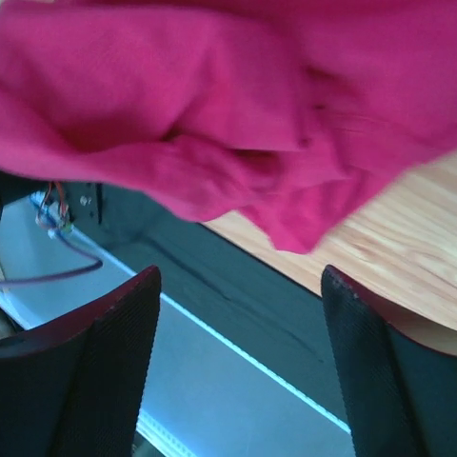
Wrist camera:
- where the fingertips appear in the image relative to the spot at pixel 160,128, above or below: below
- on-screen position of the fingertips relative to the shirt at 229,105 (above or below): below
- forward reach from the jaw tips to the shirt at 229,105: 7.0 centimetres
